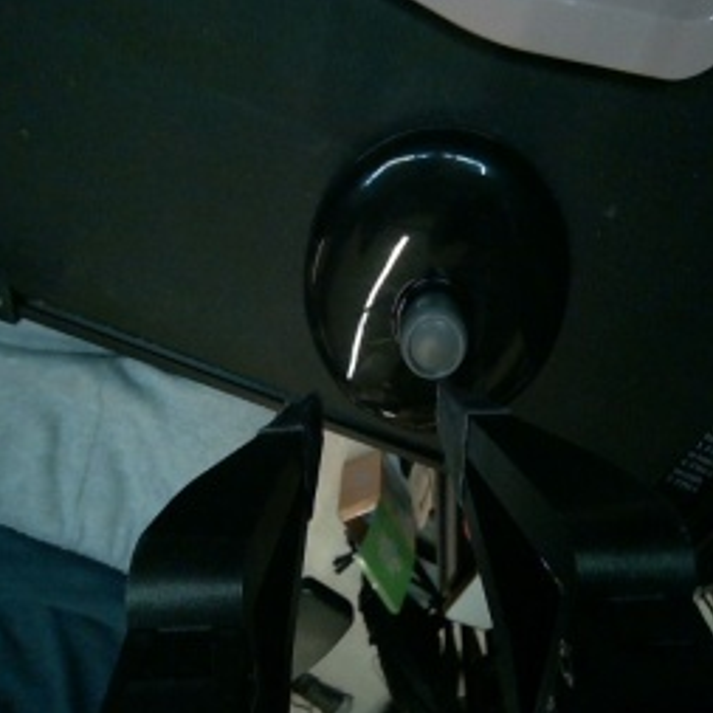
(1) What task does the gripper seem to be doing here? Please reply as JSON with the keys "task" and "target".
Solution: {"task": "reaching to grasp", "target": "grey knob on a round black lid"}
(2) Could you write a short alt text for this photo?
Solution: A dark two-fingered gripper hovers near a shiny, round black object with a grey knob on a dark tabletop.
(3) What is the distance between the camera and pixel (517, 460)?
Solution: Approx. 9 cm.
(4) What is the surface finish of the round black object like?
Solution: It is smooth and glossy, with bright curved streaks of reflected light on it.
